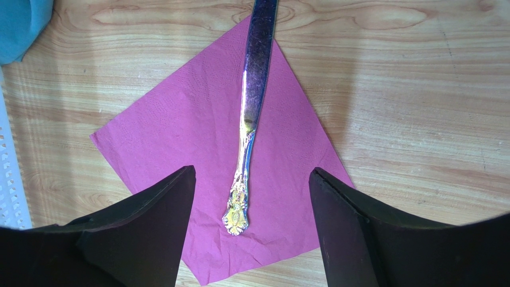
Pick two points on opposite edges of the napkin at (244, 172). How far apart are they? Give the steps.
True size ≈ 20.2 cm
Edge pixels: (171, 75), (305, 252)
Size in pixels = √((305 - 171)² + (252 - 75)²) = 222 px
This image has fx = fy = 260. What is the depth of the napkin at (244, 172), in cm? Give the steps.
Depth = focal length × true size / size in pixels = 260 × 20.2 / 222 = 23.7 cm
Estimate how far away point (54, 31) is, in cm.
23.2
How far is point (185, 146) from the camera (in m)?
0.239
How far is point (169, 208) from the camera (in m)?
0.108
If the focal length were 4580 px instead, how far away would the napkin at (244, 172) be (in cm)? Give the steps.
Depth = focal length × true size / size in pixels = 4580 × 20.2 / 222 = 416.7 cm
